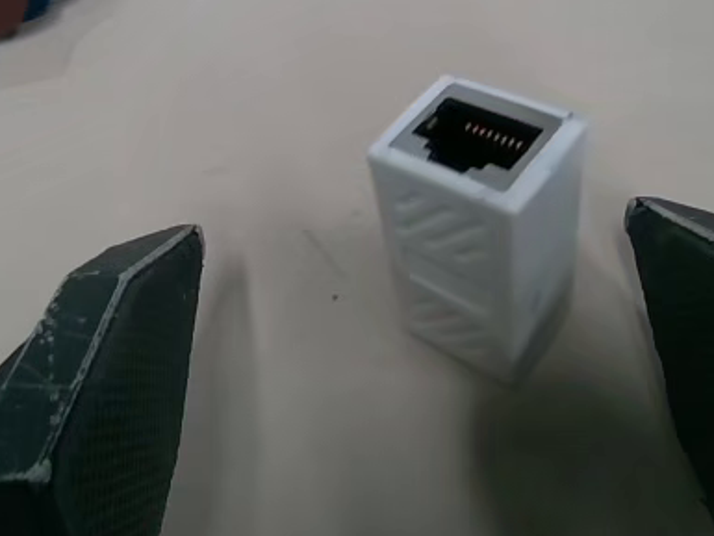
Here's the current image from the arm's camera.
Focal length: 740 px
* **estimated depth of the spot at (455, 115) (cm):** 8.9
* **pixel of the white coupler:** (481, 219)
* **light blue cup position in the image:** Not in the image
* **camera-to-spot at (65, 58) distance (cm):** 16.6
